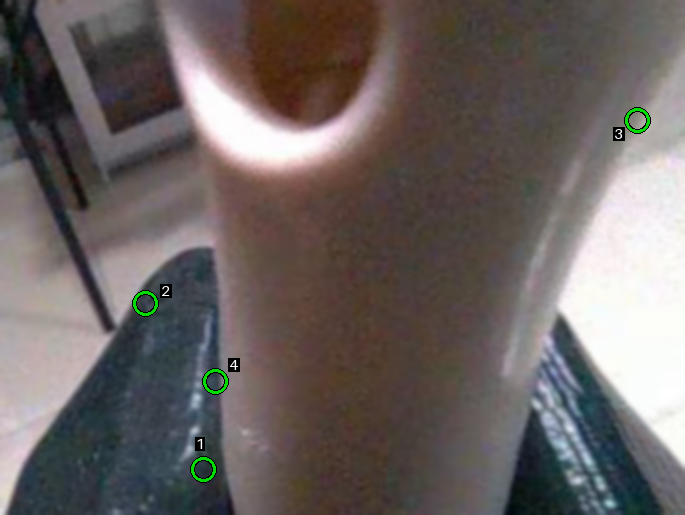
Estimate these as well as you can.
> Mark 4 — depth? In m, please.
Roughly 0.062m.
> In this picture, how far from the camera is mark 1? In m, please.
Roughly 0.058m.
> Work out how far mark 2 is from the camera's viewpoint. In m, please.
Roughly 0.071m.
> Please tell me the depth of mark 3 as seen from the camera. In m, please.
Roughly 0.060m.
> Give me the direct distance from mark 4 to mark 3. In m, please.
Roughly 0.034m.
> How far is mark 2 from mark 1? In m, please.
Roughly 0.018m.
